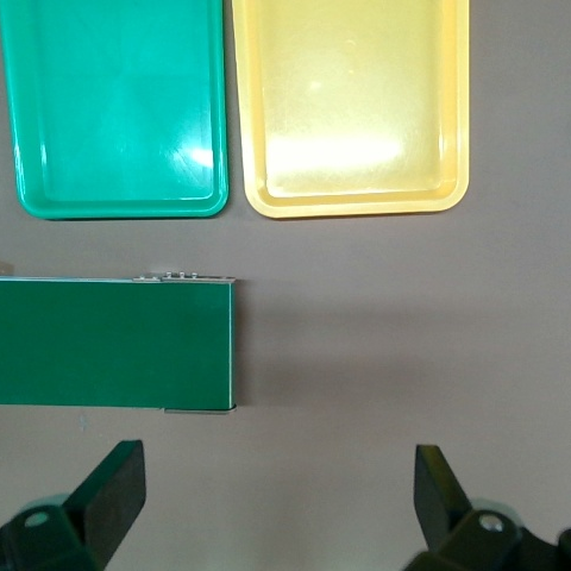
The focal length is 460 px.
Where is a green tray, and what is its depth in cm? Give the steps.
Position in the image: (114, 82)
Edge pixels: (10, 109), (224, 107)
Size in the image = √((224 − 10)² + (109 − 107)²) = 214 px
Actual size ≈ 25.1 cm
Distance from the camera = focal length × actual size / size in the image = 460 × 25.1 / 214 = 54.0 cm
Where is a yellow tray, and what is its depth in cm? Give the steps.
Position in the image: (352, 86)
Edge pixels: (240, 108), (468, 108)
Size in the image = 468 − 240 = 228 px
Actual size ≈ 26.7 cm
Distance from the camera = focal length × actual size / size in the image = 460 × 26.7 / 228 = 53.9 cm
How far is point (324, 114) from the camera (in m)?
0.556
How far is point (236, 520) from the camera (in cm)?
63.0
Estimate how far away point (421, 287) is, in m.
0.583
